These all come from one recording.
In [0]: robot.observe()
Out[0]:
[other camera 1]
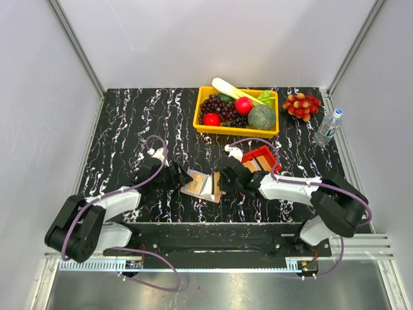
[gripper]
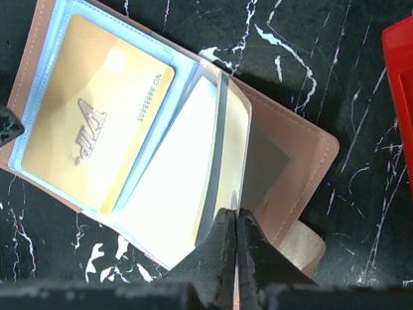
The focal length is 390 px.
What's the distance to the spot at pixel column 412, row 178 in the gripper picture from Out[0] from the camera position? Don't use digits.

five inches

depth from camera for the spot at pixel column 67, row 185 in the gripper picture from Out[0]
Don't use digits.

eight inches

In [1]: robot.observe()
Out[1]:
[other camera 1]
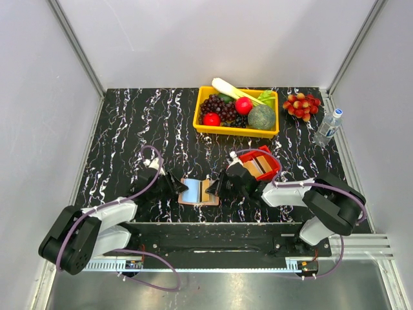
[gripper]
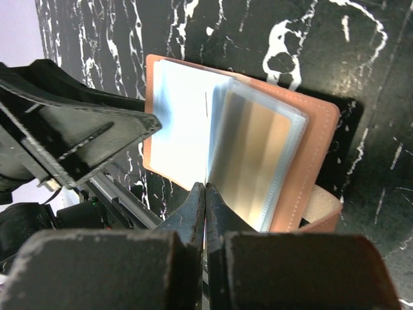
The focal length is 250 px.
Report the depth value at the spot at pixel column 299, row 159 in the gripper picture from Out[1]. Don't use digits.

five inches

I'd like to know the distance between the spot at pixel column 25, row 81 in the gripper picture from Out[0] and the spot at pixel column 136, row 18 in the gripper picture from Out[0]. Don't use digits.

three inches

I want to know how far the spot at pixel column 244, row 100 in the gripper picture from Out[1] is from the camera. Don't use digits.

six inches

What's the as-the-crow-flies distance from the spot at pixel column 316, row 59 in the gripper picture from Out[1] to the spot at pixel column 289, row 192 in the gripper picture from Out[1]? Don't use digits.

three inches

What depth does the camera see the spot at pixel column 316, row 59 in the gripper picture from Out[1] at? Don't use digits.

five inches

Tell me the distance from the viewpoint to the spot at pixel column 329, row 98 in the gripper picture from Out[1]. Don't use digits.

five inches

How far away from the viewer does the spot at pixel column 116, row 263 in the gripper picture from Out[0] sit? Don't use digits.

nine inches

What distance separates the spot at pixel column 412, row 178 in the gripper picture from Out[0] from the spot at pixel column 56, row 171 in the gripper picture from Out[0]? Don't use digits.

seven inches

